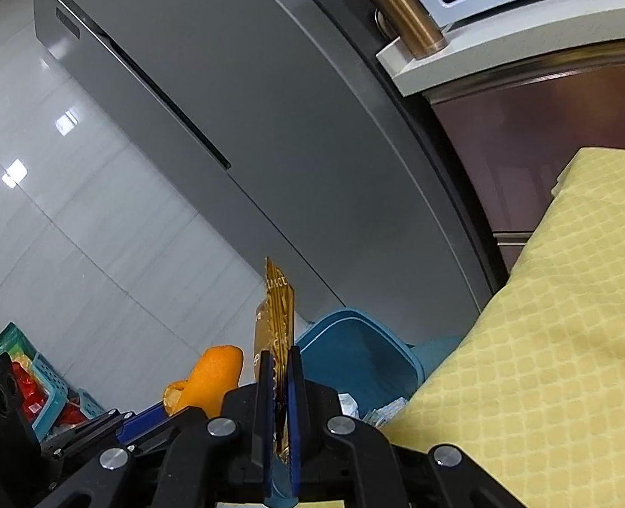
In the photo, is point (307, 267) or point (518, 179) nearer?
point (518, 179)

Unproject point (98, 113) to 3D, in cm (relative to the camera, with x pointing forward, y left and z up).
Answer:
(103.9, 78.8, 55.1)

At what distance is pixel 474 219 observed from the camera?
26.31 inches

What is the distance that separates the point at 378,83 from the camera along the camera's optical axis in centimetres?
51.7

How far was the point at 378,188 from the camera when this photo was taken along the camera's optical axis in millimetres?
628

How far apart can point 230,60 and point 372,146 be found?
309 mm

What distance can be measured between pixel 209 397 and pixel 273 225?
33.19 inches

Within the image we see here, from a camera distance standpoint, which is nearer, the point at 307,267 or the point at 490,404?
the point at 490,404

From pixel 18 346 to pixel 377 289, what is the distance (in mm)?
1180

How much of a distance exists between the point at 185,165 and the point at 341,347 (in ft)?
2.793

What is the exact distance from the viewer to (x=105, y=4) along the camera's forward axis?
54.9 cm

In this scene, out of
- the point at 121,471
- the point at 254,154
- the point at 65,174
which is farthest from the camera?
the point at 65,174

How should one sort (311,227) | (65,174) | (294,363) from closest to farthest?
(294,363) < (311,227) < (65,174)

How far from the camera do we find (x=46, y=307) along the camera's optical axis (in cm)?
93.6

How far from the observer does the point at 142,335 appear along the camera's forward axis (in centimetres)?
115.0

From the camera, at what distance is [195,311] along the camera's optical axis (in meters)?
1.276

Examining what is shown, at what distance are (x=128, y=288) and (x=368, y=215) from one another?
909 mm

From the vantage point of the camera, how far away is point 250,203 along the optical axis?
3.201ft

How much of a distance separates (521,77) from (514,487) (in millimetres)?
494

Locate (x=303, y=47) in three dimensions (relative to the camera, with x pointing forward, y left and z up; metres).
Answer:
(0.461, 0.005, 0.318)

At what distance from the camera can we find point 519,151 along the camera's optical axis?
477 mm

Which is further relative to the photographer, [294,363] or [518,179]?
[518,179]

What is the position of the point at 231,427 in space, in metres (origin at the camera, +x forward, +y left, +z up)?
(0.075, 0.019, -0.042)
